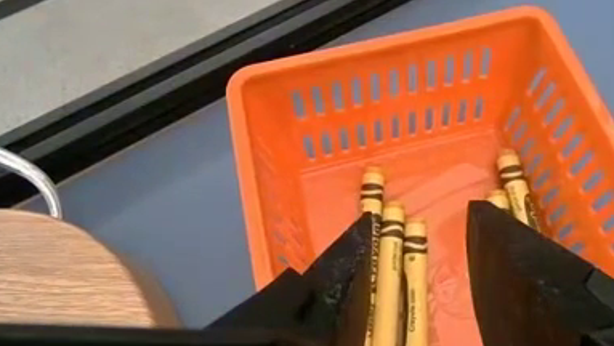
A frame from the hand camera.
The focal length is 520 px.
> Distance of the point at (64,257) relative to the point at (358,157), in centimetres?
Roughly 10.9 centimetres in a straight line.
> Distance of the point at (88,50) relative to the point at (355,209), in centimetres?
Roughly 129.0 centimetres in a straight line.
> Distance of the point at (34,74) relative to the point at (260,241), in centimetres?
Roughly 135.5 centimetres in a straight line.
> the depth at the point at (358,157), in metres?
I'd say 0.211 metres.
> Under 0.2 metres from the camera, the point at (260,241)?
yes
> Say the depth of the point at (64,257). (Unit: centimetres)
Depth: 17.6 centimetres.
